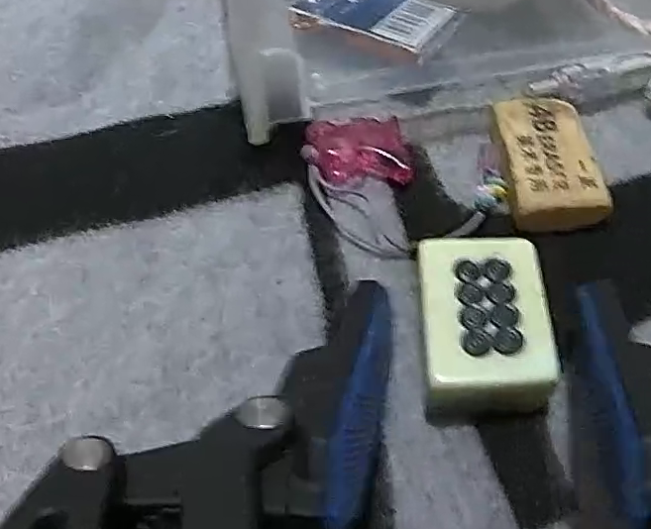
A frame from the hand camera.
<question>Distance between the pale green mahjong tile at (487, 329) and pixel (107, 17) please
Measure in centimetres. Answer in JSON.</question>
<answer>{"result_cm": 16}</answer>
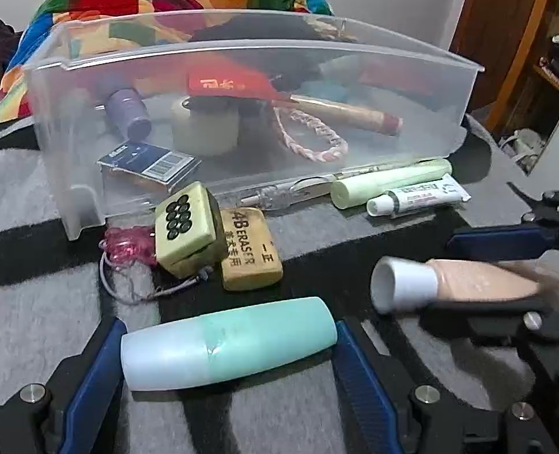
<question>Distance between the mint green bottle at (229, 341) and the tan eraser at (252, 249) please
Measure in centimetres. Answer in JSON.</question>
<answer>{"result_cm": 5}</answer>
